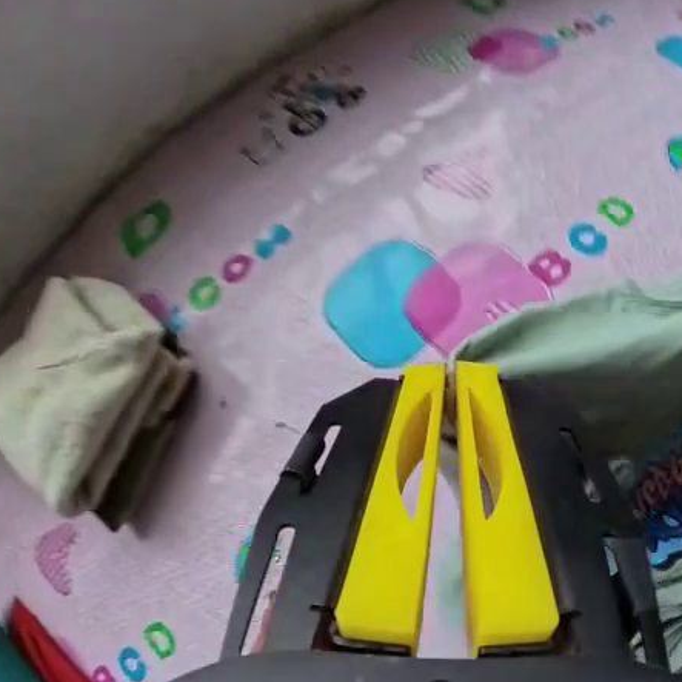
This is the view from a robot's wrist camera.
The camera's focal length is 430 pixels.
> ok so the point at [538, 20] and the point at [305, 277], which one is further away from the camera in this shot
The point at [538, 20]
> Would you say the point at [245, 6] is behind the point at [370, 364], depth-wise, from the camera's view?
Yes
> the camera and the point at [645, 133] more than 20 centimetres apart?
Yes
